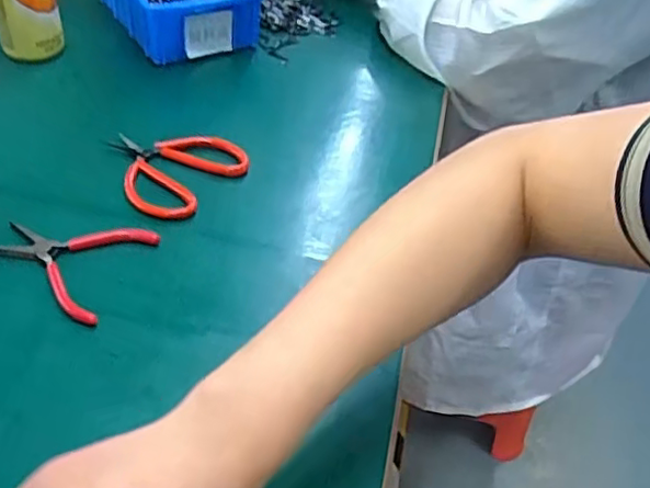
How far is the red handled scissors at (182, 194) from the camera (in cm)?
57.1
